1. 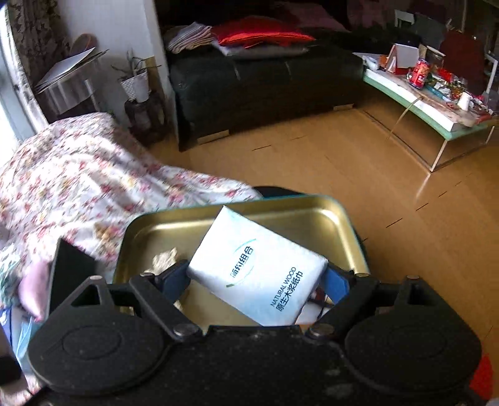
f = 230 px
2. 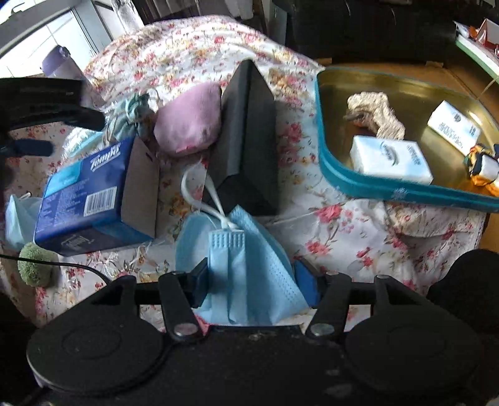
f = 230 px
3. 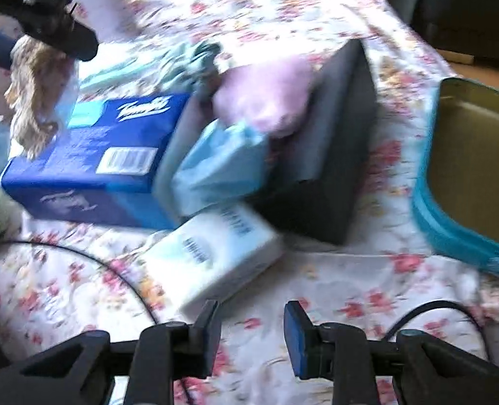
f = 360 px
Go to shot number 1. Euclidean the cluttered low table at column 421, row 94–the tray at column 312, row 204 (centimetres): 95.2
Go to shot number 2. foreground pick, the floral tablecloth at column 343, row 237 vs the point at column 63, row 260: floral tablecloth at column 343, row 237
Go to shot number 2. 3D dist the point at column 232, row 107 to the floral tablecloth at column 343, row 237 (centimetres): 14.4
